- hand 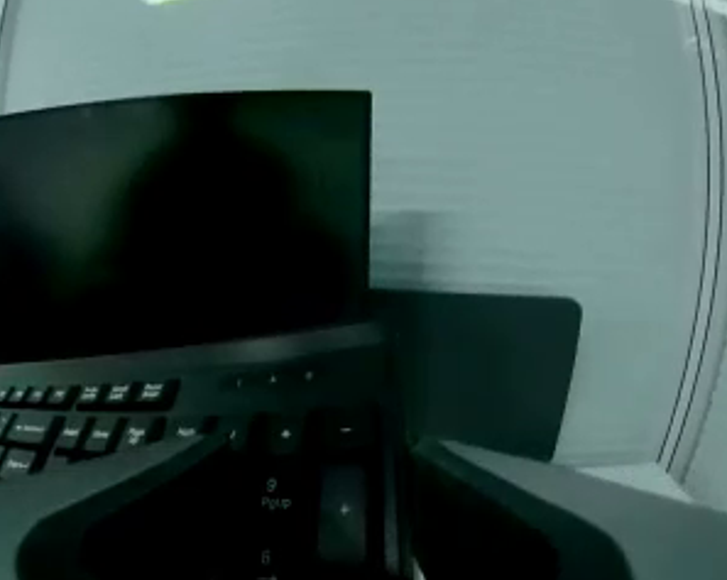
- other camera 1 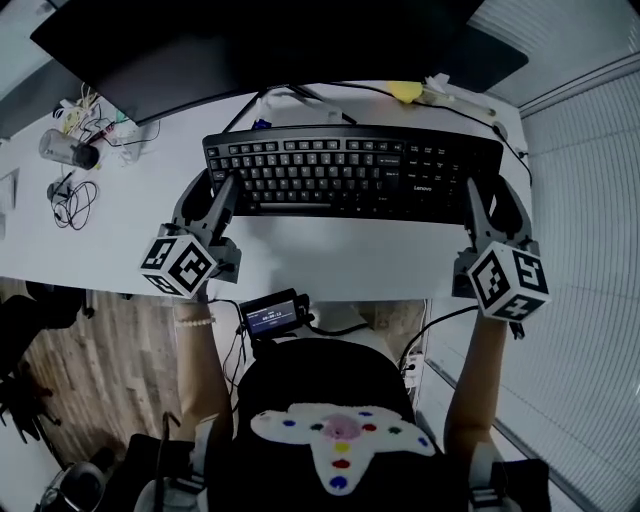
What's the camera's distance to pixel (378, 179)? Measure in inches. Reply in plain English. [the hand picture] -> 18.3 in from the camera.
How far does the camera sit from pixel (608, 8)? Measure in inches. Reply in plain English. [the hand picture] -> Maybe 15.1 in.
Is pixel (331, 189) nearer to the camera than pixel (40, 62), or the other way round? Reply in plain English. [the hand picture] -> The nearer one is pixel (331, 189).
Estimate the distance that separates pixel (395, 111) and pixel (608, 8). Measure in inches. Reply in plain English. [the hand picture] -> Roughly 13.4 in.
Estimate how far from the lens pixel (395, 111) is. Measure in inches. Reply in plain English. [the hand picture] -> 17.5 in.
